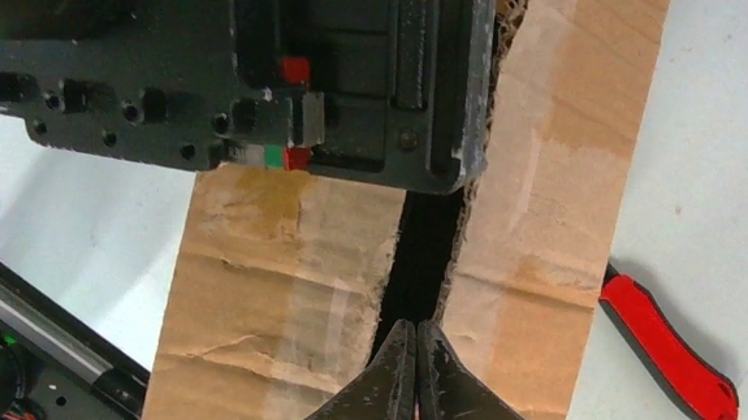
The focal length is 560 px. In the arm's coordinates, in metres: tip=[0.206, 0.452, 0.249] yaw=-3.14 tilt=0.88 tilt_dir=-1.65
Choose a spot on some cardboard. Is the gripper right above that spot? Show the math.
Cardboard: at (289, 233)
Going straight down, the gripper lands at: (386, 289)
Offset right in the image ≈ -0.034 m
Offset up in the image ≈ 0.027 m
Image right, in the arm's axes = (cos(yaw), sin(yaw)) = (cos(-3.14), sin(-3.14)) = (-1.000, -0.002)
Image up, in the arm's axes = (-sin(yaw), cos(yaw)) = (0.002, -1.000)
Move = offset right * image right + offset up * image up = -0.034 * (-1.000, -0.002) + 0.027 * (0.002, -1.000) = (0.034, -0.027) m
New position = tip + move = (0.206, 0.452) + (0.034, -0.027) = (0.240, 0.425) m
Distance to move = sqrt(0.034^2 + (-0.027)^2) = 0.043 m
Lined up (within 0.02 m)? 0.043 >= 0.02, so no
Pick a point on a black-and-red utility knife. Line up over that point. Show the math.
Black-and-red utility knife: at (695, 385)
Going straight down, the gripper lands at: (386, 289)
Offset right in the image ≈ 0.221 m
Offset up in the image ≈ -0.072 m
Image right, in the arm's axes = (cos(yaw), sin(yaw)) = (cos(-3.14), sin(-3.14)) = (-1.000, -0.002)
Image up, in the arm's axes = (-sin(yaw), cos(yaw)) = (0.002, -1.000)
Move = offset right * image right + offset up * image up = 0.221 * (-1.000, -0.002) + (-0.072) * (0.002, -1.000) = (-0.221, 0.072) m
New position = tip + move = (0.206, 0.452) + (-0.221, 0.072) = (-0.015, 0.524) m
Distance to move = sqrt((-0.221)^2 + 0.072^2) = 0.232 m
Already lined up (within 0.02 m)? 0.232 >= 0.02, so no
